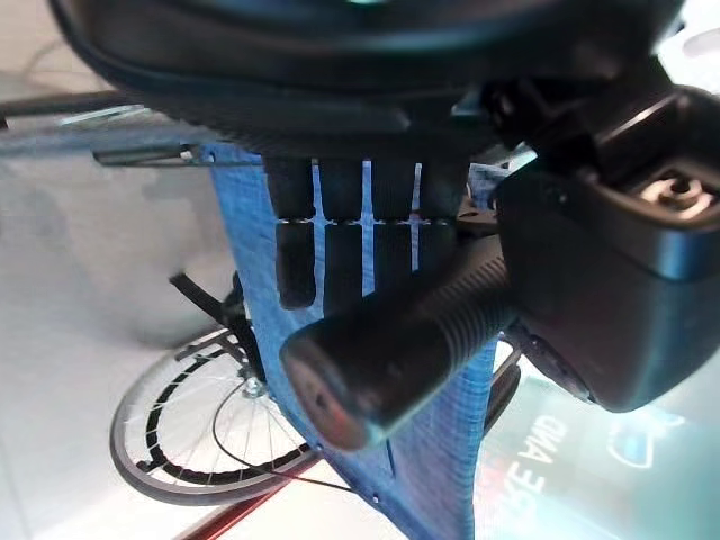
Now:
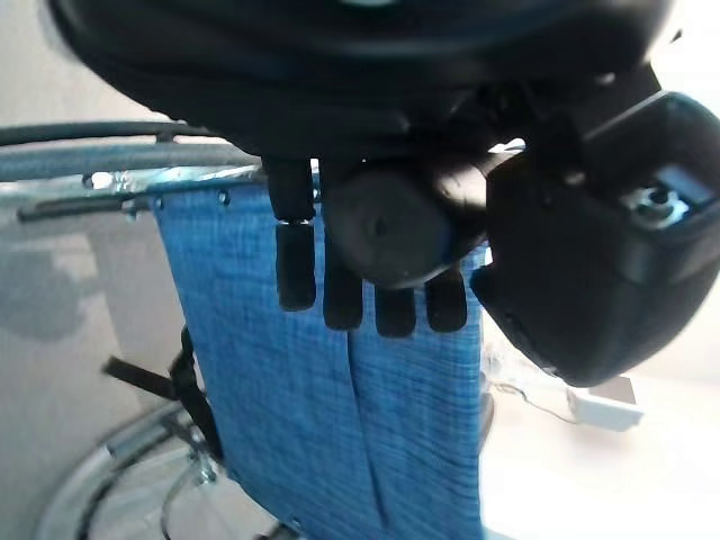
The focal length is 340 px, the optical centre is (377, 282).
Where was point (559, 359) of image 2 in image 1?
on the gripper
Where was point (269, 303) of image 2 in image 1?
hidden
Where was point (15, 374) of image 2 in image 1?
[94, 290]
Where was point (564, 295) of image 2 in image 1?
on the gripper
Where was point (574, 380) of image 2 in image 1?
on the gripper
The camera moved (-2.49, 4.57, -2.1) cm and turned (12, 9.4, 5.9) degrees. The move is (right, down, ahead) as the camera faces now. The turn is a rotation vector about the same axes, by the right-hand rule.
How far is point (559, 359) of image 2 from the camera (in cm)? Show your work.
Same point in image 1: it moves with the camera, so can't triangulate
Estimated depth ≈ 7.2 cm
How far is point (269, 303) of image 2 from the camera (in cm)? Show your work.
Same point in image 1: hidden, so can't triangulate
Estimated depth ≈ 27.8 cm
